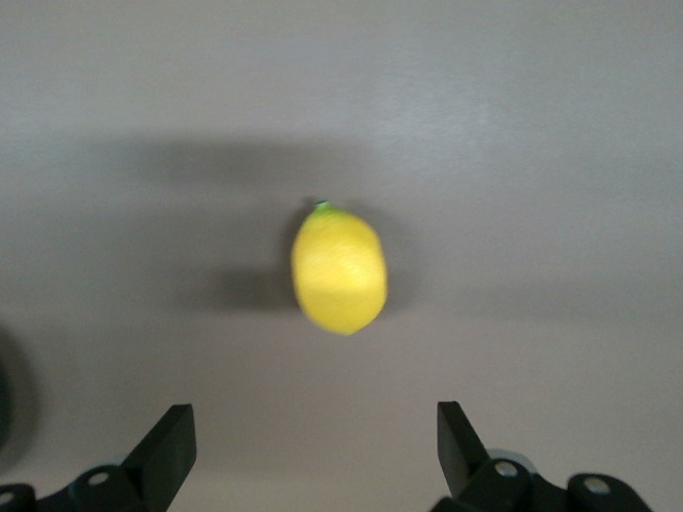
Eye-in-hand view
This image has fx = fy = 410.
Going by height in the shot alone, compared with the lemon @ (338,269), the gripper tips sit lower.
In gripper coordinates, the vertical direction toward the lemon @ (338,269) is up.
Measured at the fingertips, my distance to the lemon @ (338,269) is 11.1 cm.
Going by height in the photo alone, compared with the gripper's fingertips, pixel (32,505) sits lower.
